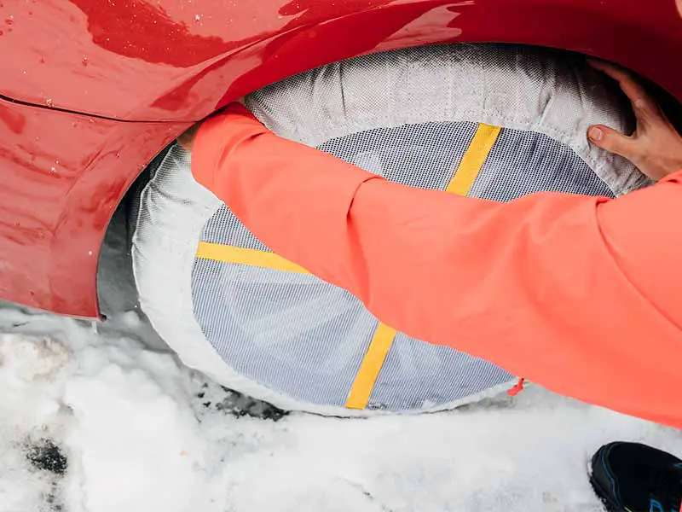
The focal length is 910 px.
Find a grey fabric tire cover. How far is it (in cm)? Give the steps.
Location: (397, 147)
Edge pixels: (171, 347), (585, 66)
Apparent span = √((585 - 171)² + (347 - 66)²) = 500 px
Physical span ≈ 56.1 cm
Depth = focal length · physical span / apparent span = 910 · 56.1 / 500 = 102.1 cm
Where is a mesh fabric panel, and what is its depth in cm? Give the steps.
Location: (329, 317)
Edge pixels: (240, 371), (557, 142)
Apparent span = √((557 - 240)² + (371 - 142)²) = 391 px
Physical span ≈ 49.2 cm
Depth = focal length · physical span / apparent span = 910 · 49.2 / 391 = 114.5 cm
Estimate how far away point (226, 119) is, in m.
0.923
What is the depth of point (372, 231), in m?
0.777
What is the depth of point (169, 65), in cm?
89.2
